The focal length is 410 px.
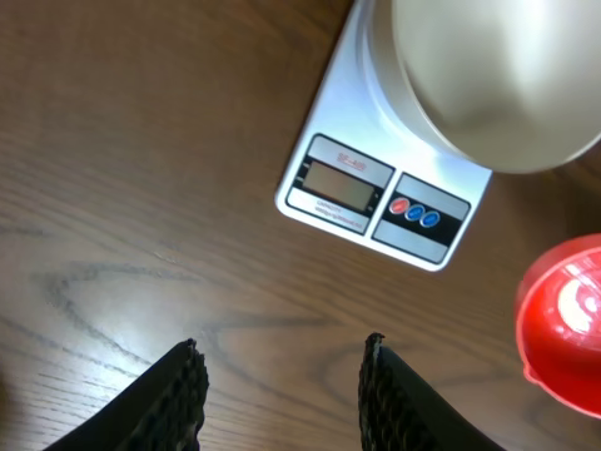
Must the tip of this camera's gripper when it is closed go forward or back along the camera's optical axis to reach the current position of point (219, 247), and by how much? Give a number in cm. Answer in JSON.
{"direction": "forward", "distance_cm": 20.1}

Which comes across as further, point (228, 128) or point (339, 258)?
point (339, 258)

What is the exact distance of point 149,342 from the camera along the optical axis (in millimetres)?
294

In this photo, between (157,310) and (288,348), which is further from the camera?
(288,348)

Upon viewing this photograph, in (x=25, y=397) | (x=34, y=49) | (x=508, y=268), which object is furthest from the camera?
(x=508, y=268)

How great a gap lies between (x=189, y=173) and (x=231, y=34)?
9.9 centimetres

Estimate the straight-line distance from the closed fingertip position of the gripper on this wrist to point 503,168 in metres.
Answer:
0.189

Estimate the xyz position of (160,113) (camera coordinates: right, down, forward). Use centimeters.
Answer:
(-9.5, -7.6, 27.1)

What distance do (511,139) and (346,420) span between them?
25.8 cm

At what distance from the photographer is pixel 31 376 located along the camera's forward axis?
27.5cm

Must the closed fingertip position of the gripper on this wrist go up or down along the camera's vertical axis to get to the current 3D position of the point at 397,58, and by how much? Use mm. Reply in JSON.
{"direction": "up", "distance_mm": 116}

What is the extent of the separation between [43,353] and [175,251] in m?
0.116

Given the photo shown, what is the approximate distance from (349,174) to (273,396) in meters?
0.188

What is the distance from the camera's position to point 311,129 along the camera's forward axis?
279 millimetres

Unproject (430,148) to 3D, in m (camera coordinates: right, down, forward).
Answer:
(0.095, -0.057, 0.304)

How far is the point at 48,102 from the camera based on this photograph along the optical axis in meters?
0.252

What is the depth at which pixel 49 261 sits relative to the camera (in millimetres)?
267

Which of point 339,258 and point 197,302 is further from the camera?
point 339,258

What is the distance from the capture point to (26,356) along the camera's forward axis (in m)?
0.273

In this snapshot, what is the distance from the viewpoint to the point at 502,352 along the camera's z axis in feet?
1.257

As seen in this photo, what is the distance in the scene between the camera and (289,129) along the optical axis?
0.973 ft

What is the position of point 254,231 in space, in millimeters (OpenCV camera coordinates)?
(-34, 4, 302)

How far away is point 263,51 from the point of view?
283 mm

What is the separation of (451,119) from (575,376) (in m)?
0.185

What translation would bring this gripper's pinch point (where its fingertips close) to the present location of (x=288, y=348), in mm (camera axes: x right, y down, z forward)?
(-5, 65, 230)

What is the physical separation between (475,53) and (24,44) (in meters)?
0.298

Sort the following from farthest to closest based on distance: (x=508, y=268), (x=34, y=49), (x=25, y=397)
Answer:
(x=508, y=268)
(x=25, y=397)
(x=34, y=49)
